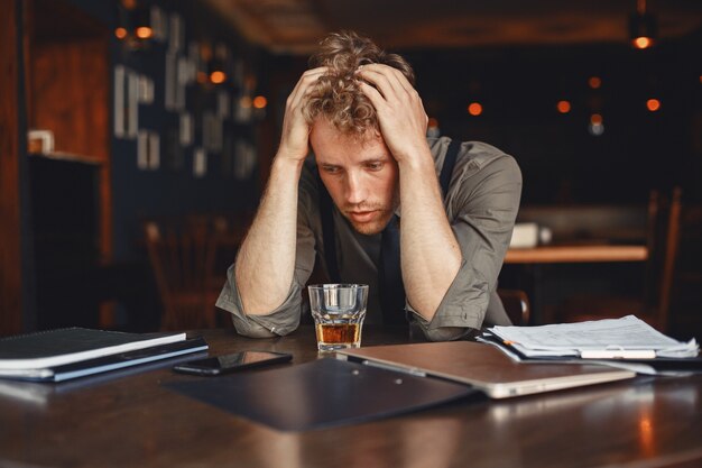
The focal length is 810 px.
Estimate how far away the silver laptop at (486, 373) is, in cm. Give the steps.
Edge pixels: (340, 352), (634, 375)
Physical span across the view ~ 39.1 cm
Span in pixels = sqrt((634 - 340)**2 + (375 - 352)**2) = 295 px
Distance from the camera = focal length * physical span / span in pixels = 810 * 39.1 / 295 = 107.4 cm
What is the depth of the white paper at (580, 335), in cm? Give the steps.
Edge pixels: (499, 339), (693, 339)
Physical span across the view ~ 28.6 cm
Span in pixels = 693 - 499 = 194 px
Distance from the camera = focal length * physical span / span in pixels = 810 * 28.6 / 194 = 119.4 cm
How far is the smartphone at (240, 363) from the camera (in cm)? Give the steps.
Edge pixels: (177, 372), (289, 353)
Physical span across the view ~ 16.3 cm
Span in pixels = sqrt((289 - 177)**2 + (372 - 353)**2) = 114 px
Distance from the camera = focal length * physical span / span in pixels = 810 * 16.3 / 114 = 115.8 cm
